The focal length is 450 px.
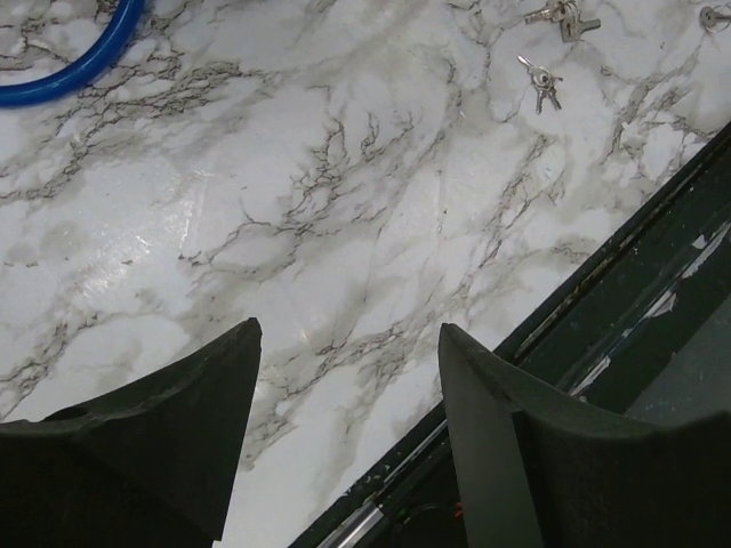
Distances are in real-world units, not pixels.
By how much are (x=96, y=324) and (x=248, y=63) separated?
20.3 centimetres

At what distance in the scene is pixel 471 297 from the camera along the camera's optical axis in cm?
37.4

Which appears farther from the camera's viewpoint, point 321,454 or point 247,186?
point 321,454

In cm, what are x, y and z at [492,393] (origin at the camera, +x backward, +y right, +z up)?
(-8.8, 2.5, -2.3)

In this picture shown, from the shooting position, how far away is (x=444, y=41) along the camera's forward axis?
1.128 feet

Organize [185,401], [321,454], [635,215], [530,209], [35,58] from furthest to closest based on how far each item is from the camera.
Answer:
[635,215]
[530,209]
[321,454]
[35,58]
[185,401]

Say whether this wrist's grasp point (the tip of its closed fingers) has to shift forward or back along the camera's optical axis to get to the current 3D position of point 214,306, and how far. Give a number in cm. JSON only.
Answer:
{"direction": "forward", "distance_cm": 16.4}

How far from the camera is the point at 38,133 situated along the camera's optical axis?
0.272 m

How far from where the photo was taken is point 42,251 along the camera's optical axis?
279 millimetres

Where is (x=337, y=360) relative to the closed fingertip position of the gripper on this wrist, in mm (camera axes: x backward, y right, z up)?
(-196, -18, -43)

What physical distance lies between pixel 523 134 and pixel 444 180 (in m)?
0.083

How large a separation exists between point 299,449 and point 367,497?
77mm

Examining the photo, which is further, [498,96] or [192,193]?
[498,96]

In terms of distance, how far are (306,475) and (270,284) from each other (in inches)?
6.01

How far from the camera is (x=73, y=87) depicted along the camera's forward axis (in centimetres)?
26.9

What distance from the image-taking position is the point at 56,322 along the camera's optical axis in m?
0.285

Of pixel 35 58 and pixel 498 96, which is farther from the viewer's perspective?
pixel 498 96

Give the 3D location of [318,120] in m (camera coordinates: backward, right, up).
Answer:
(-0.322, -0.036, 0.115)

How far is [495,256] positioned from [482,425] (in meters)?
0.297

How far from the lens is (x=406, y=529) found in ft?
1.186

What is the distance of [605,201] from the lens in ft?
1.330

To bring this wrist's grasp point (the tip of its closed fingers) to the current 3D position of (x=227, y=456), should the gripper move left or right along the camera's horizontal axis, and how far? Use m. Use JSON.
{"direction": "left", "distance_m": 0.031}

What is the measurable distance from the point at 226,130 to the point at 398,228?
0.142m

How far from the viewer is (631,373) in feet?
1.422

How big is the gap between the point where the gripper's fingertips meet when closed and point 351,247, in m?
0.195

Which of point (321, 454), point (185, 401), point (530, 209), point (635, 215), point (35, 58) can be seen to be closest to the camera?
point (185, 401)

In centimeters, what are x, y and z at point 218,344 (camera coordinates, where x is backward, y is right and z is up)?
(-12.3, -4.1, -1.8)
